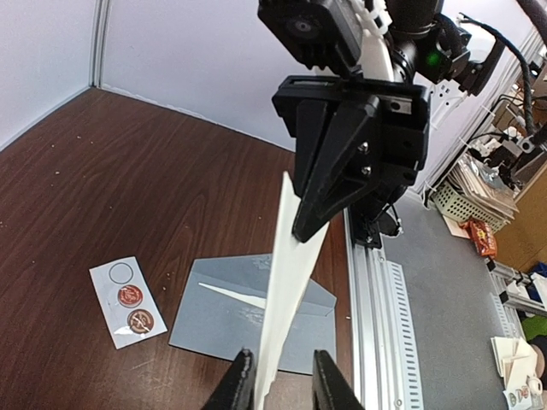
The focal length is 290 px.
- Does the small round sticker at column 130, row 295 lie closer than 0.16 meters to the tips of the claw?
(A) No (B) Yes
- A
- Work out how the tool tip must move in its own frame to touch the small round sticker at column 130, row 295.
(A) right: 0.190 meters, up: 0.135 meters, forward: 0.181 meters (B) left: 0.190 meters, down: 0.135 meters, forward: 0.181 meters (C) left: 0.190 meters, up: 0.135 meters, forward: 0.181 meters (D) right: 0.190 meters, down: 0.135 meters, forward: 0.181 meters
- B
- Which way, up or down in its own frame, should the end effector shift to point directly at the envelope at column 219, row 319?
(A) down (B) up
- A
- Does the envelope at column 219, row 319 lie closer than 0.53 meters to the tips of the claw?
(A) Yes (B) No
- A
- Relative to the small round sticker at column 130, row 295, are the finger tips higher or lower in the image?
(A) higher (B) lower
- B
